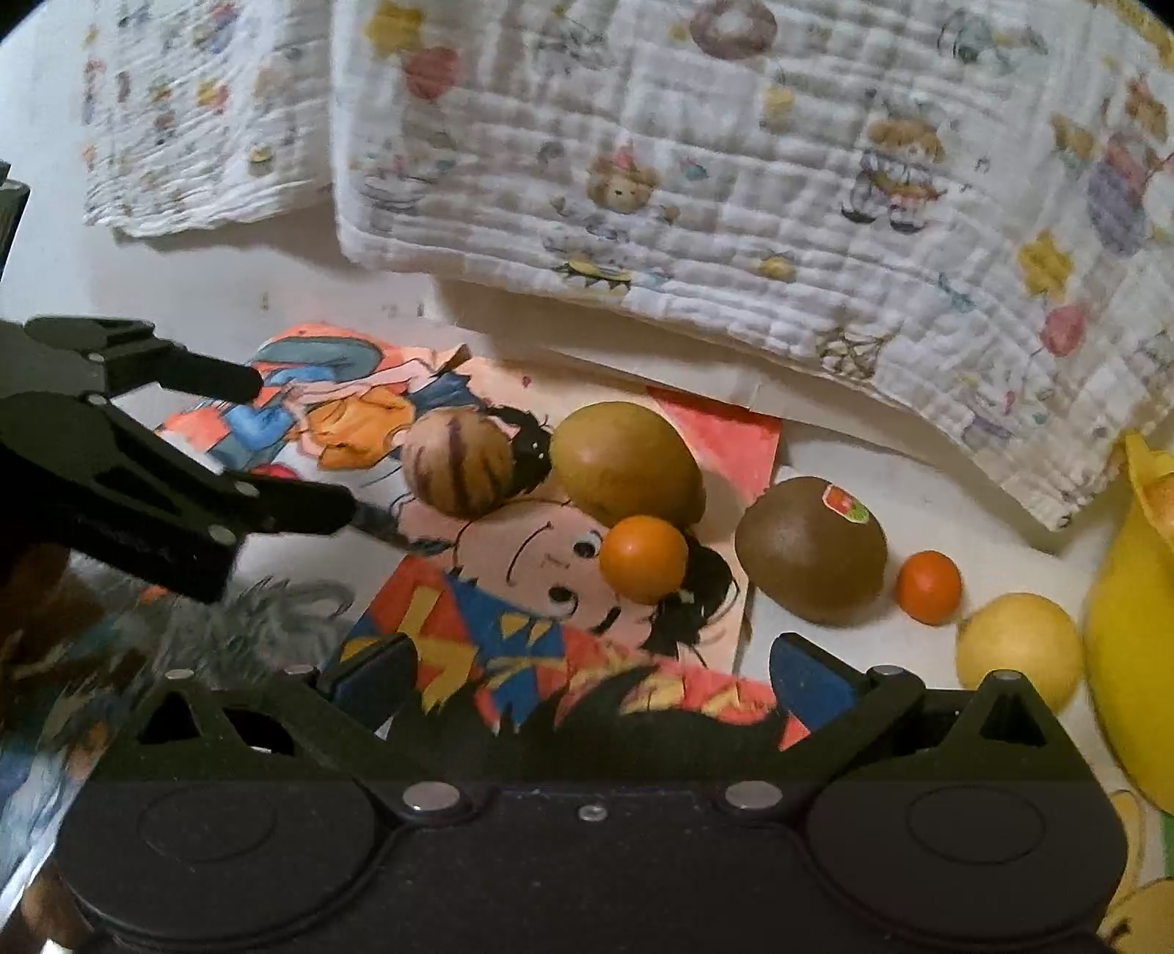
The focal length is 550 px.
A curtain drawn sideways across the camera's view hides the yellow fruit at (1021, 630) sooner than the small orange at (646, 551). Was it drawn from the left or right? right
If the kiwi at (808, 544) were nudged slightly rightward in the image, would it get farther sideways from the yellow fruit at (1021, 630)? no
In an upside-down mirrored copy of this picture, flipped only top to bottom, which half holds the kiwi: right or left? right
